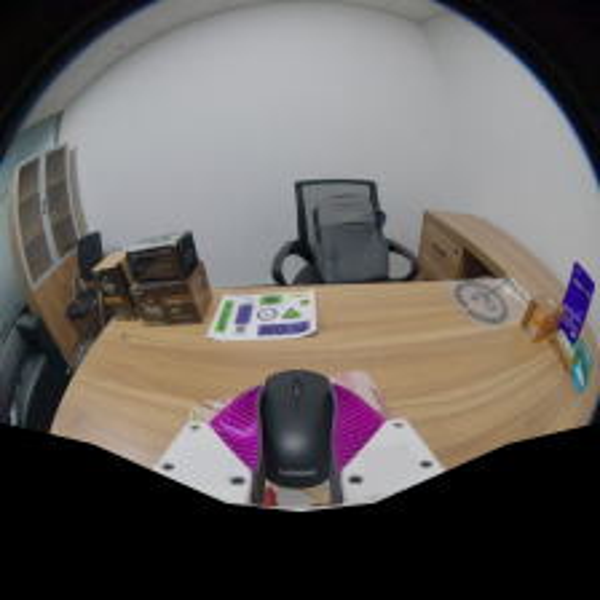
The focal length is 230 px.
Estimate how far from the lens the point at (x=346, y=151) is. Report lengths in m. Roughly is fine.
Answer:
1.3 meters
Which is farther away in this picture, the point at (x=119, y=202) or the point at (x=226, y=124)?
Answer:
the point at (x=119, y=202)
distance from the point at (x=223, y=108) to the point at (x=212, y=145), in m? Roughly is fine.
Answer:
0.3 meters
How far is it from the point at (x=215, y=277) over to the point at (x=186, y=271), in m? Roughly is fine.
Answer:
1.5 meters
